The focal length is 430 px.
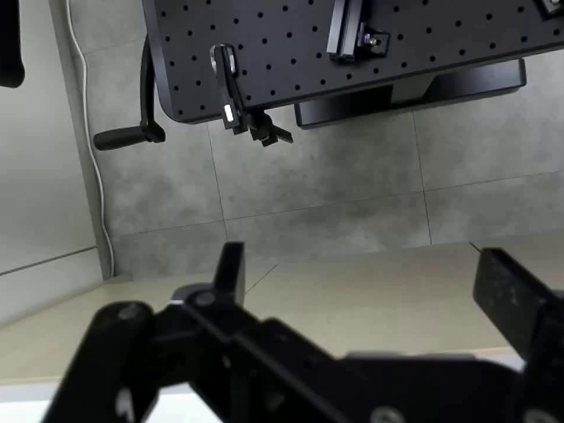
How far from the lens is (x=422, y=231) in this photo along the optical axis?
1317 millimetres

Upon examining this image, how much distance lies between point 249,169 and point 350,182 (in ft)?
1.093

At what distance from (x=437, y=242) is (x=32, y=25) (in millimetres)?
1418

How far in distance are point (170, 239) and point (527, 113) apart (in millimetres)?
1187

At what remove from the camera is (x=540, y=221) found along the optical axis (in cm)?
124.7

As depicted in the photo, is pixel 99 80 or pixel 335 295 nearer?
pixel 335 295

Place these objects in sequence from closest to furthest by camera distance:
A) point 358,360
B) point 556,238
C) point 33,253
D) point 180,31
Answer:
point 358,360 < point 180,31 < point 556,238 < point 33,253

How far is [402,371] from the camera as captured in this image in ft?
0.302

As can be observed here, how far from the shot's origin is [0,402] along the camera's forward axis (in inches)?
20.33

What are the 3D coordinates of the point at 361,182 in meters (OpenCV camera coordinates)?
(0.249, -0.091, 1.347)

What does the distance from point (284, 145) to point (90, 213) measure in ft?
2.280

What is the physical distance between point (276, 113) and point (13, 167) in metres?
0.769

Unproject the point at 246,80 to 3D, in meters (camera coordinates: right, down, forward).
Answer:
(-0.044, -0.163, 0.539)

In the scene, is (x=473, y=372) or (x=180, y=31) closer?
(x=473, y=372)

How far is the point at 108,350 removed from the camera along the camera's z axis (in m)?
0.094

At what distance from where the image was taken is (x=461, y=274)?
0.831m

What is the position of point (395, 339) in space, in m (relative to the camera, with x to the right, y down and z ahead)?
(0.142, 0.161, 0.541)

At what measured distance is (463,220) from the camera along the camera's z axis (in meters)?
1.290

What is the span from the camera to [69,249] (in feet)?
4.376

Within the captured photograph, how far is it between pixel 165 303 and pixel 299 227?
52.9 cm

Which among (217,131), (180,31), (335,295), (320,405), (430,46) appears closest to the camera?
(320,405)

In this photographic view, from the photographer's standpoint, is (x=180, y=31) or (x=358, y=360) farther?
(x=180, y=31)

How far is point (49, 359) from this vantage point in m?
0.692
